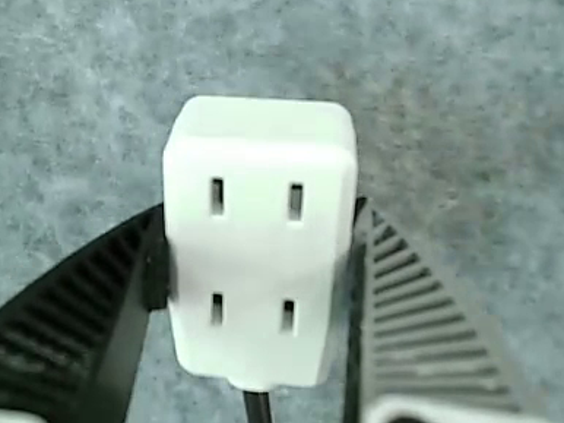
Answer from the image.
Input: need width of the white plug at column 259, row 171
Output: 3.0 centimetres
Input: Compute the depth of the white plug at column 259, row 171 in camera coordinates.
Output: 10.3 centimetres
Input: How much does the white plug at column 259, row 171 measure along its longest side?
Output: 5.4 centimetres
